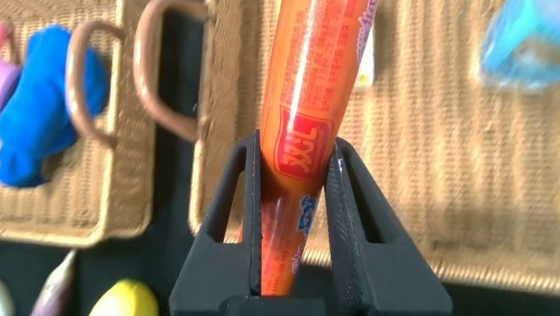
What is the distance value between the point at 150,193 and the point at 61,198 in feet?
0.43

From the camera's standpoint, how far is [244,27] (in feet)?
1.10

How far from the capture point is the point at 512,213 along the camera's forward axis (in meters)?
0.25

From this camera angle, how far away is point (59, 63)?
13.02 inches

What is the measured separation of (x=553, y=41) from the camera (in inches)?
7.07

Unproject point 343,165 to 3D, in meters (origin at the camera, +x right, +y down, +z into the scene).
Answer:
(0.022, 0.003, 0.108)

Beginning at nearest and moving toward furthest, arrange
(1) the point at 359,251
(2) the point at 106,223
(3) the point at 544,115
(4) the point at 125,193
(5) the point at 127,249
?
(1) the point at 359,251, (3) the point at 544,115, (2) the point at 106,223, (4) the point at 125,193, (5) the point at 127,249

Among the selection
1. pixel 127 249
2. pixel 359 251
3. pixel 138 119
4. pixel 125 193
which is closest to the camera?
pixel 359 251

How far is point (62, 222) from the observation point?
374 mm

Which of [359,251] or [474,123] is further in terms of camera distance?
[474,123]

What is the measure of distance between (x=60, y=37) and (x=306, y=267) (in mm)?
373

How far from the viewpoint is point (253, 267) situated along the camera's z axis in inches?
3.04

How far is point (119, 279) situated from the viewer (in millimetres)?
351

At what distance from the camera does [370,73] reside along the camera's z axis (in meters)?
0.26

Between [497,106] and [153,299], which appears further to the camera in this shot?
[153,299]

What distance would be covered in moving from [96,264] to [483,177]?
416mm

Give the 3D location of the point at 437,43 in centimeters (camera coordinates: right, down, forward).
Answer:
(14.1, -10.2, 28.3)

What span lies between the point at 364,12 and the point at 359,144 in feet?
0.67

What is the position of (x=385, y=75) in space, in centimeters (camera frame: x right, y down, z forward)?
(9.7, -7.6, 29.2)

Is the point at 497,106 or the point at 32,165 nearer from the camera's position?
the point at 497,106

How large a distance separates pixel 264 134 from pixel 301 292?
22.7 cm

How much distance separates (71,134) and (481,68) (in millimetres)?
440

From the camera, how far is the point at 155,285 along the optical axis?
1.107 ft
